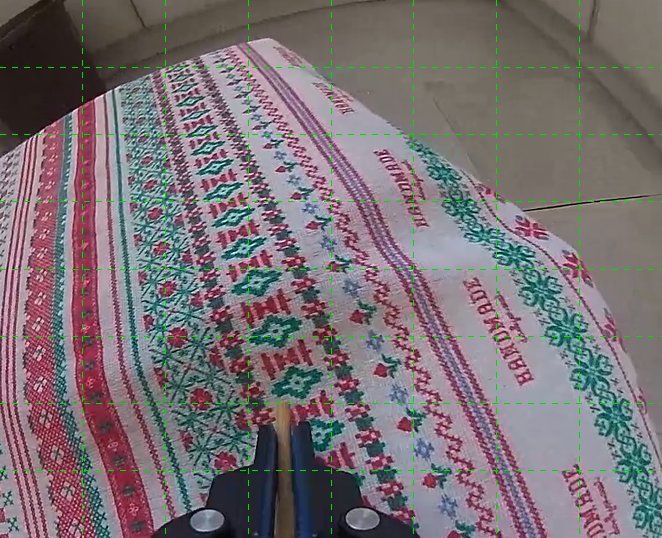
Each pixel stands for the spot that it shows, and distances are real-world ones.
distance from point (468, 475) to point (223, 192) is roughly 14.2 cm
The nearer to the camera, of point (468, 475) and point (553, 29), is point (468, 475).
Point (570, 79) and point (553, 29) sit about 15.8 cm from each other.
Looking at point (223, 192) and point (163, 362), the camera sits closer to point (163, 362).
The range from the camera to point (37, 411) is 12.7 cm.
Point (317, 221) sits 15.5 cm from the camera.
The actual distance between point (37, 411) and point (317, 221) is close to 13.2 cm.
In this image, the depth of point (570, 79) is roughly 64.0 cm.
